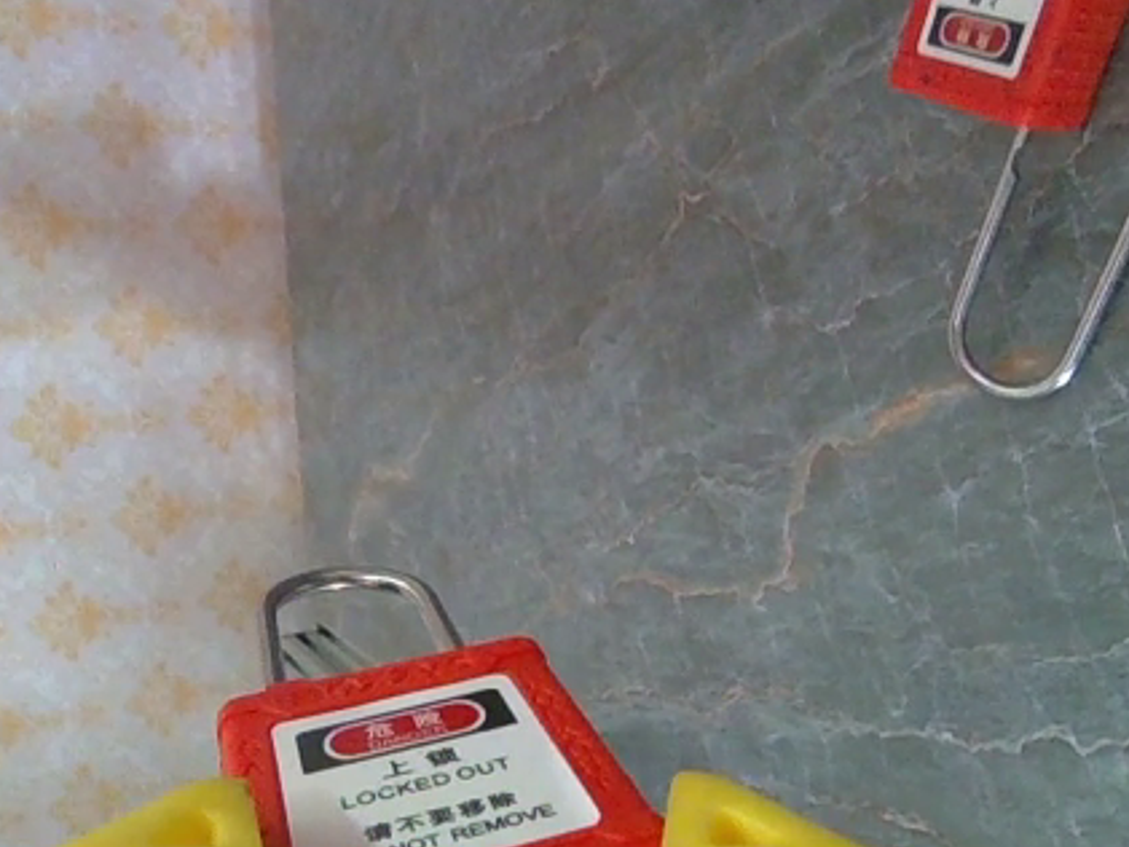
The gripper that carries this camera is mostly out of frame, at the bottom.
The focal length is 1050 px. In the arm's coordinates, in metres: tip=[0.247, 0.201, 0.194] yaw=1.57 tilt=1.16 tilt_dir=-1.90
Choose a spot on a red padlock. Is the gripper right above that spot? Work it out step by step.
Red padlock: at (433, 789)
Where the gripper would land: (478, 838)
Error right in the image ≈ -0.008 m
Error up in the image ≈ 0.002 m
Image right, in the arm's axes = (cos(yaw), sin(yaw)) = (cos(1.57), sin(1.57)) = (0.001, 1.000)
Image up, in the arm's axes = (-sin(yaw), cos(yaw)) = (-1.000, 0.001)
Move = error right × image right + error up × image up = -0.008 × (0.001, 1.000) + 0.002 × (-1.000, 0.001) = (-0.002, -0.008) m
Target = tip + move = (0.247, 0.201) + (-0.002, -0.008) = (0.245, 0.193) m
Distance to move = √((-0.002)² + (-0.008)²) = 0.008 m
Lined up (within 0.02 m)? 0.008 < 0.02, so yes
